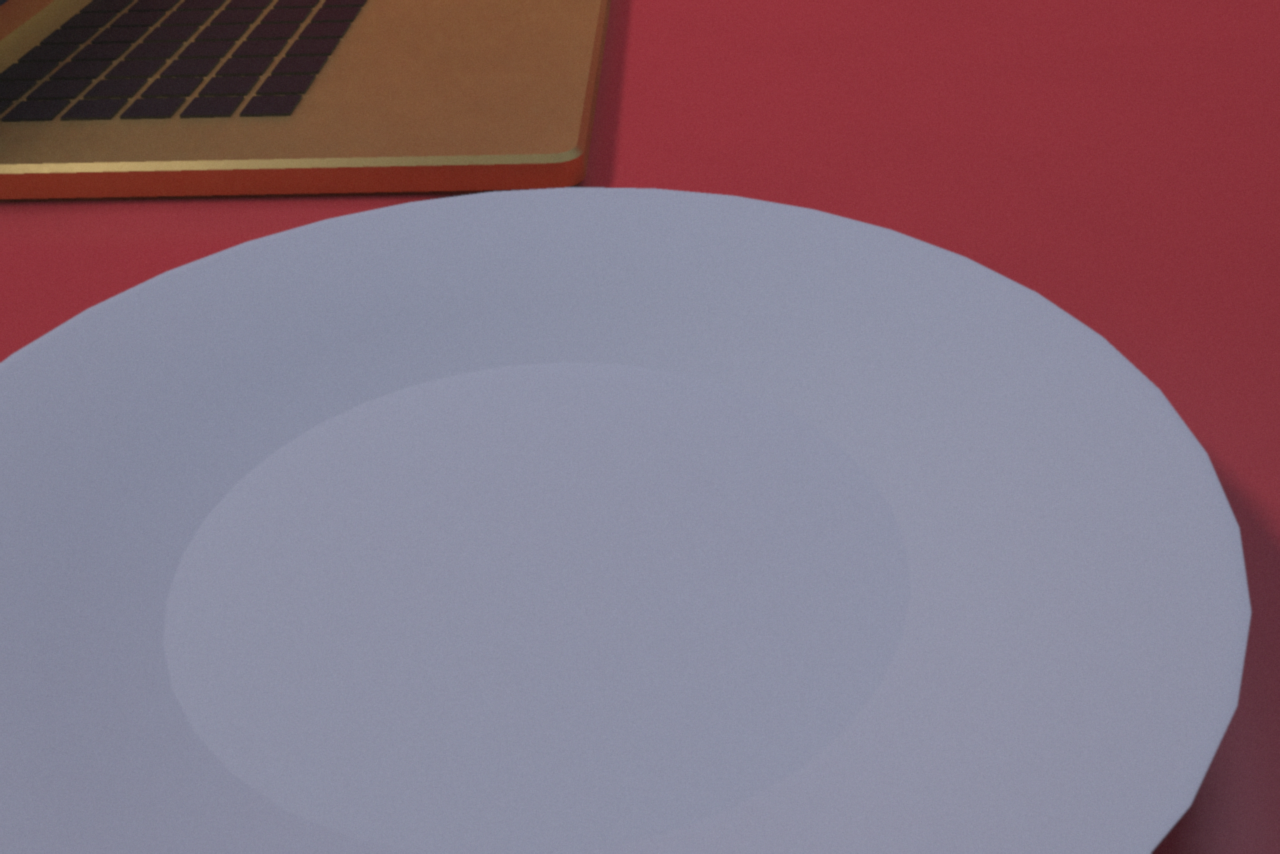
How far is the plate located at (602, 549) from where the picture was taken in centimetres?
23.9
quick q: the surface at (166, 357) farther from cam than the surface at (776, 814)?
yes
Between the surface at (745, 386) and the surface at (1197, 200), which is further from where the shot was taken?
surface at (1197, 200)
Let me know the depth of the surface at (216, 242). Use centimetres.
36.0
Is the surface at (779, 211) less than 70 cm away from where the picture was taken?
yes
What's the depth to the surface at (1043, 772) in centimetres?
17.7
